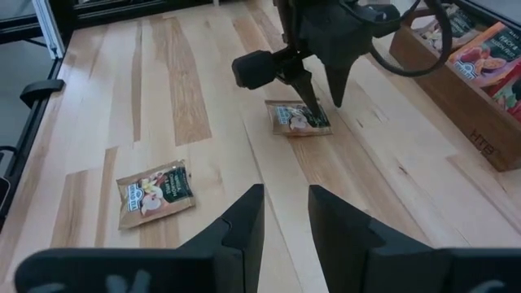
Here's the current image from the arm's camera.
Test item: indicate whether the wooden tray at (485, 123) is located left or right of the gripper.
right
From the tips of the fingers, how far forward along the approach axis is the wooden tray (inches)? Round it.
7
